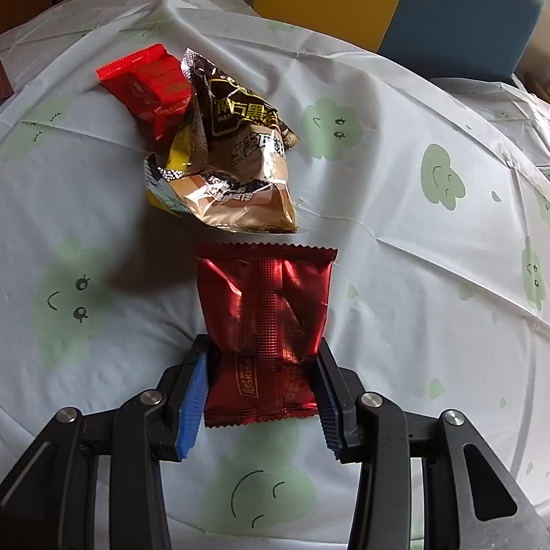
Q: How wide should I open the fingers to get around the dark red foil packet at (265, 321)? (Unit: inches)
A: 1.7 in.
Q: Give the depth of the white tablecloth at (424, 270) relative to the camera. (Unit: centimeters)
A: 14.8 cm.
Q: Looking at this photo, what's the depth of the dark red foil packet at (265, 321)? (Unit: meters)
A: 0.104 m.
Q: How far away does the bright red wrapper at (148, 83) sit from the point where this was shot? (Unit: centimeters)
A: 15.4 cm.
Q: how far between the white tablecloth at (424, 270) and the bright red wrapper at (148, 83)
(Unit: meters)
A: 0.212 m.
